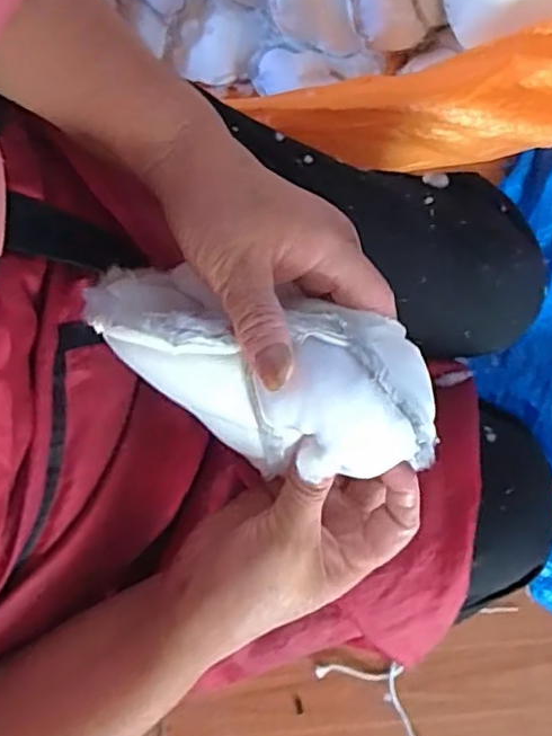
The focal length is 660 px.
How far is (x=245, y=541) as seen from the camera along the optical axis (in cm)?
36.5

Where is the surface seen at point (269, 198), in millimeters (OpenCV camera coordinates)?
(-1, -80, 298)

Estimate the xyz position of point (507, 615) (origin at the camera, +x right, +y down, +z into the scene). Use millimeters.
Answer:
(271, 266, 800)

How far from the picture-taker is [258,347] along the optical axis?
0.29 m

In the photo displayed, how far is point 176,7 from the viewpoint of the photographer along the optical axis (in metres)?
0.72

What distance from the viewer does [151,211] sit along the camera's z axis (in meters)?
0.41

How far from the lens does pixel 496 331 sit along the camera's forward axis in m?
0.48

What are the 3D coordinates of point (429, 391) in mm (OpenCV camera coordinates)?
(74, 8, 312)

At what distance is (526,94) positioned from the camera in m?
0.60

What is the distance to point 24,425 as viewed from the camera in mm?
344

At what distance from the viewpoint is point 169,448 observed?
0.42 meters

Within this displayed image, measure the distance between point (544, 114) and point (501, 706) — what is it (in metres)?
0.65

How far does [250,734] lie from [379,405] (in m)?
0.67

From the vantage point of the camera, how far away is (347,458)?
32.6 cm

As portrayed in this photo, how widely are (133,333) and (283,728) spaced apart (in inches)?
26.57
